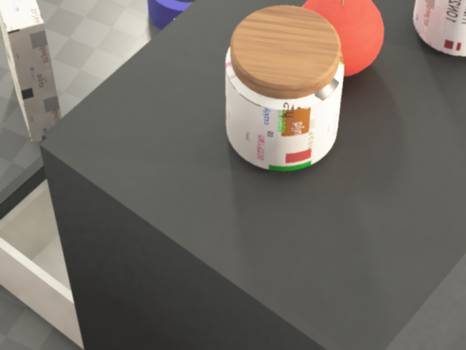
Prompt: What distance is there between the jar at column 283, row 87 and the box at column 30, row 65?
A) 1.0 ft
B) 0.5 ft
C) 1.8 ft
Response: C)

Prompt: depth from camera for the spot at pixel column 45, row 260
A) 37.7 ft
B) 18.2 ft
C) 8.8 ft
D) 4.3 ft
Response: D)

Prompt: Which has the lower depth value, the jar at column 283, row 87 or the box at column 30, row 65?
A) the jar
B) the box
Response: A)

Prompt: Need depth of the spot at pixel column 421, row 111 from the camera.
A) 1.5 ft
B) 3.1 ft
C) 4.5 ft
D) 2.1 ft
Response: B)

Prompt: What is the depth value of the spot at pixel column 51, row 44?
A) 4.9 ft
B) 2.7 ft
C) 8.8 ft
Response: A)

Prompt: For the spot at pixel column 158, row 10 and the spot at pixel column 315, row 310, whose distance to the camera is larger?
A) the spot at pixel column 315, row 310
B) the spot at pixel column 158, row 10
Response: B)

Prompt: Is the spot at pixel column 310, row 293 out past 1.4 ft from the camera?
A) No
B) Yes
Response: B)

